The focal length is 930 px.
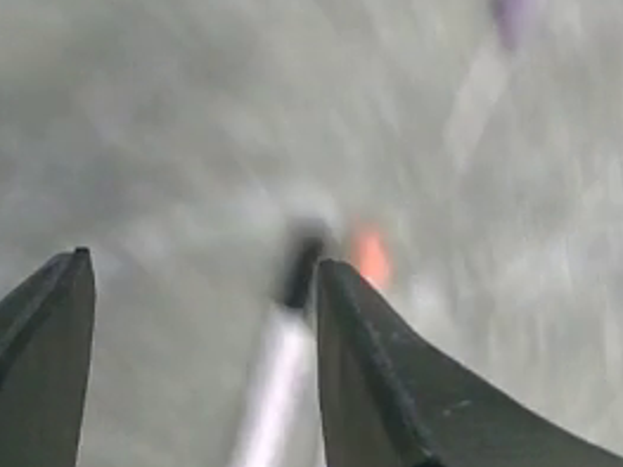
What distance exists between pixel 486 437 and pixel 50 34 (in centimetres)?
20.3

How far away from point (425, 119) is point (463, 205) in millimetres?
40

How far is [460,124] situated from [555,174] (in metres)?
0.056

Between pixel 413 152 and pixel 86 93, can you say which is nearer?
pixel 86 93

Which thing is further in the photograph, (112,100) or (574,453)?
(112,100)

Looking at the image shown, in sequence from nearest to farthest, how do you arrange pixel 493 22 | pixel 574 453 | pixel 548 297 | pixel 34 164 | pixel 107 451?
pixel 574 453, pixel 34 164, pixel 107 451, pixel 493 22, pixel 548 297

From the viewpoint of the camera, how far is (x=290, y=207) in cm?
31.1

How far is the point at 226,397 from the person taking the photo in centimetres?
32.3

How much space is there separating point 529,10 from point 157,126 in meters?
0.147

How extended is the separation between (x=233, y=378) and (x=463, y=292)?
0.327 ft

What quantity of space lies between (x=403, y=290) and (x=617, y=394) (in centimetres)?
14.8

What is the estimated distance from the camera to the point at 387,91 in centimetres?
31.6

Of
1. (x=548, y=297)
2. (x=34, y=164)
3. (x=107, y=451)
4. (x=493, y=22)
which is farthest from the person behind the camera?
(x=548, y=297)

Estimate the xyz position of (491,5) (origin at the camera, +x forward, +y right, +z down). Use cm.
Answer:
(32.7, 6.3, -8.0)

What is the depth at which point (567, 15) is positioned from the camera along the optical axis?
348mm

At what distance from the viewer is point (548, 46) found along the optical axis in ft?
1.140

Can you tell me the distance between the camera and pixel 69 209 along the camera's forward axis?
0.885ft

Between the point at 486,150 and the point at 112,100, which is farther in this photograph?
the point at 486,150

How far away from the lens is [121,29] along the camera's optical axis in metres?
0.259

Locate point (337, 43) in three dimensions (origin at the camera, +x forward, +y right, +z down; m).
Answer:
(0.299, 0.008, -0.062)

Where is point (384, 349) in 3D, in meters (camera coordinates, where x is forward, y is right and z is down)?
(0.107, 0.008, 0.013)

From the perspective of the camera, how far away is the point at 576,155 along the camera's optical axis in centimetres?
37.5

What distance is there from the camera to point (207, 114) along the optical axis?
0.283 meters
